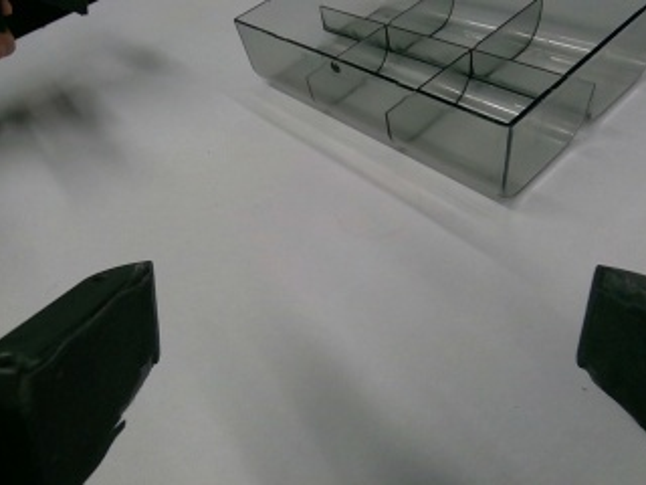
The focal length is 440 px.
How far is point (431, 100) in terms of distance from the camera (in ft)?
0.553

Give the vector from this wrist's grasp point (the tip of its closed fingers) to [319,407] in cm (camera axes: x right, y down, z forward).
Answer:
(-1.0, 5.0, 3.7)

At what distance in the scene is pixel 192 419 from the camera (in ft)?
0.518

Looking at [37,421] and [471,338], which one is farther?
[471,338]

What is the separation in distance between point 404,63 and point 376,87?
0.076 m

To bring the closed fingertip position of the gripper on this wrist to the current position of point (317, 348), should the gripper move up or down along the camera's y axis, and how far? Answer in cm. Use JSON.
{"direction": "down", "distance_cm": 3.3}

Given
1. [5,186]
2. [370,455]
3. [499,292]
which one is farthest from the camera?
[5,186]

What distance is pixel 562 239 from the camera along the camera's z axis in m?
0.167

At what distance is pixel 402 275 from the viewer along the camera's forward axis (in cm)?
17.4

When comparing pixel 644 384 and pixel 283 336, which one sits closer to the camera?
pixel 644 384

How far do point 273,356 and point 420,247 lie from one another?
73 millimetres

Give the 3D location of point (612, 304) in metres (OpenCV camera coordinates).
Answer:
(0.051, 0.011, 0.078)

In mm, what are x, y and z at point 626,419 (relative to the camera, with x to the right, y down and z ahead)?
(88, 51, 126)

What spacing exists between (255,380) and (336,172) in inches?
4.30

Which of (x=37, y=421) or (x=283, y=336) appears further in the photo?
(x=283, y=336)

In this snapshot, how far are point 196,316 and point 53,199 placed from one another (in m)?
0.148

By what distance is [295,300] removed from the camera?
179 mm

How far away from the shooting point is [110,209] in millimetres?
246

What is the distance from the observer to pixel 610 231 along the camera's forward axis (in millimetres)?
165

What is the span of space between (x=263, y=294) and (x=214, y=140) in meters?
0.121

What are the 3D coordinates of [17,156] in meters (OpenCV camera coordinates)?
(-0.217, -0.061, 0.308)

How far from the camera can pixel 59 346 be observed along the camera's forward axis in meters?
0.061

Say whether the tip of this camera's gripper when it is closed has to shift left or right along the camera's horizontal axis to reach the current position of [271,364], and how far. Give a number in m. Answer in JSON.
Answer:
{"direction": "left", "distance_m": 0.028}

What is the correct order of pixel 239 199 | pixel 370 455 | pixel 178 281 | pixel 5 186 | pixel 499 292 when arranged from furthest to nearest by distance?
1. pixel 5 186
2. pixel 239 199
3. pixel 178 281
4. pixel 499 292
5. pixel 370 455

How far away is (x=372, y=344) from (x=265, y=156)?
128mm

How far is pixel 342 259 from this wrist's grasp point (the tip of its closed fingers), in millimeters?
74

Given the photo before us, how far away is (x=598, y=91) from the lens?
0.185 m
